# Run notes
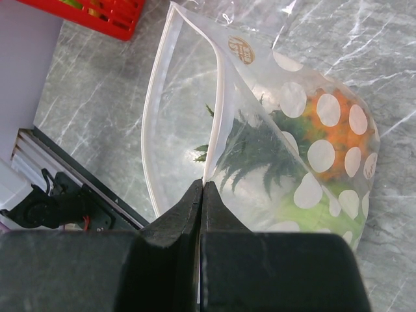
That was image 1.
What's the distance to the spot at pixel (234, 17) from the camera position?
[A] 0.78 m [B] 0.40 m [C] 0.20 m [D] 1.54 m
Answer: [B] 0.40 m
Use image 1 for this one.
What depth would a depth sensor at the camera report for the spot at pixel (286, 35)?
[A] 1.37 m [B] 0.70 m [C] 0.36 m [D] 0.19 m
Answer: [C] 0.36 m
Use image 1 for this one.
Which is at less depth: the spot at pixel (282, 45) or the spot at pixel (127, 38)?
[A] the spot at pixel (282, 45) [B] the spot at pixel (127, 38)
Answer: [A] the spot at pixel (282, 45)
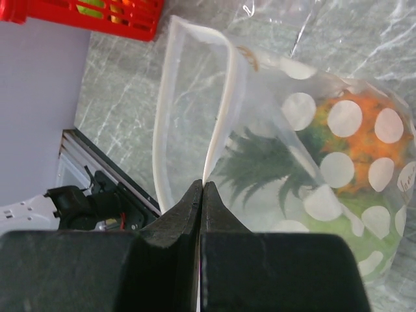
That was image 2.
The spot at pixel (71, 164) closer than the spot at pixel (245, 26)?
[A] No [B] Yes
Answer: [A] No
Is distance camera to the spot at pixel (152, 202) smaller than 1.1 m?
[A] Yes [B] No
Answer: [A] Yes
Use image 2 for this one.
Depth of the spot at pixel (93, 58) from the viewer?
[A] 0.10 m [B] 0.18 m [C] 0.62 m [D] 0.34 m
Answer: [C] 0.62 m
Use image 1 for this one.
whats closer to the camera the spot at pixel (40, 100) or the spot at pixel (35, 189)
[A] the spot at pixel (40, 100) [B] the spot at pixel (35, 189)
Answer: [B] the spot at pixel (35, 189)
